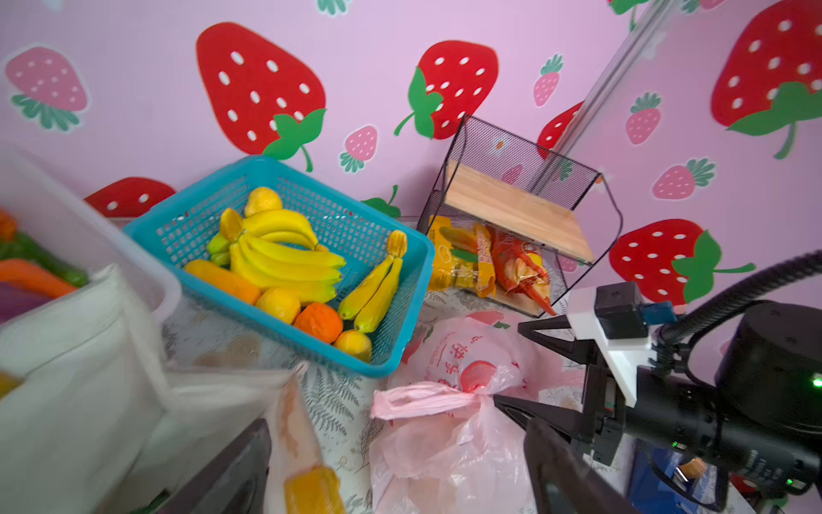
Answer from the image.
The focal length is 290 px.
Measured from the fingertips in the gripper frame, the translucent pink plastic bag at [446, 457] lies 1.8 in to the right, 6.8 in down and 4.0 in forward.
